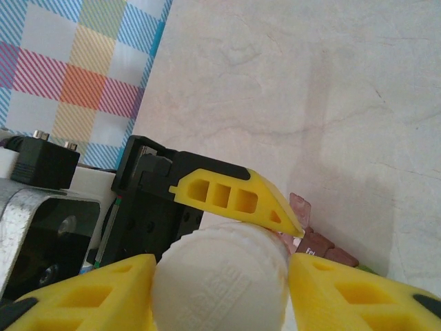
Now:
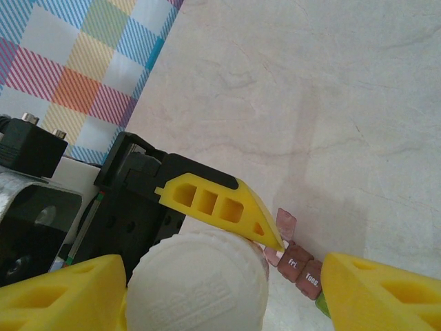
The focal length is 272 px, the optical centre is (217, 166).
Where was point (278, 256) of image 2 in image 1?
[295, 245]
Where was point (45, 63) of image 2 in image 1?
[48, 63]
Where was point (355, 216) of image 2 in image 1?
[381, 197]
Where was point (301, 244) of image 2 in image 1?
[319, 231]
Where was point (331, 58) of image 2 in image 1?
[343, 15]
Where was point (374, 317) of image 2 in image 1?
on the gripper
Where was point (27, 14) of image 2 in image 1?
[22, 14]
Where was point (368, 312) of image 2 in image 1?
on the gripper
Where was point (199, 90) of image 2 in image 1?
[202, 71]
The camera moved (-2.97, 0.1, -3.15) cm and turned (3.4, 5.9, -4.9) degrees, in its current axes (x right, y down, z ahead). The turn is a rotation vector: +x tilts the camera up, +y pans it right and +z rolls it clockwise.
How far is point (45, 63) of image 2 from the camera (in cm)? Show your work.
Match in image 1: (48, 63)
Lens distortion: small
Corrected for the turn = (48, 63) rotated by (-3.4, -5.9, 4.9) degrees = (20, 59)
Disparity in x = 20 - 45 = -25 px
Pixels from centre = 20 - 217 = -197 px
Depth = (focal length × move right - pixels from centre × move ahead) / disparity = (272 × (-2.97) - (-197) × (-3.15)) / (-25) = (-807.84 - 620.55) / (-25) = -1428.39 / (-25) = 57.1 cm
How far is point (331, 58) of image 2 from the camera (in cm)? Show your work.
Match in image 1: (343, 15)
Lens distortion: small
Corrected for the turn = (343, 15) rotated by (-3.4, -5.9, 4.9) degrees = (318, 50)
Disparity in x = 318 - 331 = -13 px
Pixels from centre = 318 - 217 = 101 px
Depth = (focal length × move right - pixels from centre × move ahead) / disparity = (272 × (-2.97) - 101 × (-3.15)) / (-13) = (-807.84 - (-318.15)) / (-13) = -489.69 / (-13) = 37.7 cm
